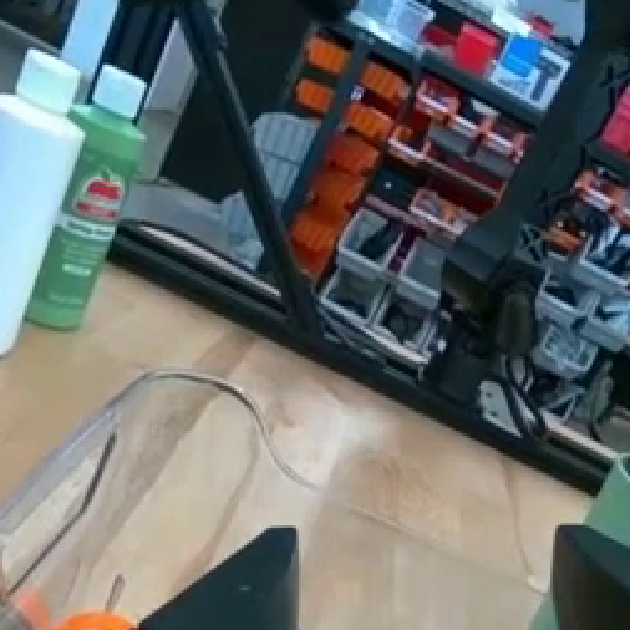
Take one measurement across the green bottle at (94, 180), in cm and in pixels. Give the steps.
Real span ≈ 16.1 cm
Edge pixels: (63, 328), (118, 70)
Span in pixels = √((118 - 63)² + (328 - 70)²) = 264 px
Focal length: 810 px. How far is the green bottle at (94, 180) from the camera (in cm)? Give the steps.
Depth = focal length · real span / span in pixels = 810 · 16.1 / 264 = 49.4 cm
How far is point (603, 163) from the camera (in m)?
1.977
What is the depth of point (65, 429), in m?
0.425
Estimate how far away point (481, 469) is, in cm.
64.1
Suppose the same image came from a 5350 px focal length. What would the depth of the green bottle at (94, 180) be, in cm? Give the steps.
Depth = focal length · real span / span in pixels = 5350 · 16.1 / 264 = 326.3 cm
